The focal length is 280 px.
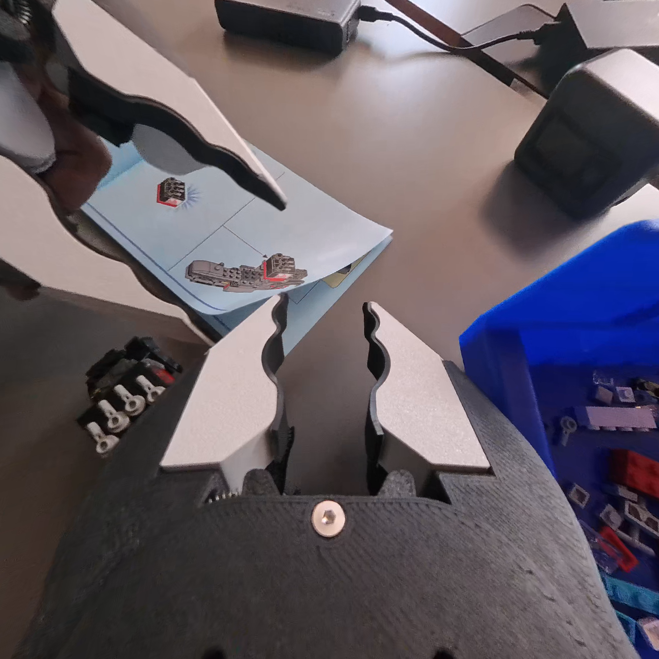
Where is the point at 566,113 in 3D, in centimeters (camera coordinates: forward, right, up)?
(17.0, 14.6, 13.3)

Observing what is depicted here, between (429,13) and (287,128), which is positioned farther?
(429,13)

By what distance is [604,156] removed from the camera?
0.163 metres

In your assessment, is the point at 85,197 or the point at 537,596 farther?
the point at 85,197

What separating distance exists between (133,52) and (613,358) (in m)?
0.259

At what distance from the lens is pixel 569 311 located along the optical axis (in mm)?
106

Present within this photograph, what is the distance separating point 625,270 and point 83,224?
0.299m

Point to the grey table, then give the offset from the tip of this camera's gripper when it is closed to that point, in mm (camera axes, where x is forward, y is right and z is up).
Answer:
[410, 149], offset (68, 66, 129)

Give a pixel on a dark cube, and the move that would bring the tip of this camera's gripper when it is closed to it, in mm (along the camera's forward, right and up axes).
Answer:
(585,142), offset (15, 157, 99)

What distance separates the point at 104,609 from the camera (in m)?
0.040

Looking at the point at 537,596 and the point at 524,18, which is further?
the point at 524,18

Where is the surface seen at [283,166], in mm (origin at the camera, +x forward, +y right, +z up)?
(216, -36, 127)

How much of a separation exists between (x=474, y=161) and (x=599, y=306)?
16.7 centimetres

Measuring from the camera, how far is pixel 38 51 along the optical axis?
0.101 meters

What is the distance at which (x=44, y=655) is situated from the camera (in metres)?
0.039

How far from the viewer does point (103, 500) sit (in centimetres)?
5.6

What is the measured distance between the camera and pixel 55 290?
94 mm

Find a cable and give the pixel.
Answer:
[428, 35]

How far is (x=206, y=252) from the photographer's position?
0.190 m

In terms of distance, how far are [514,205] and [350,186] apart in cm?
12.0
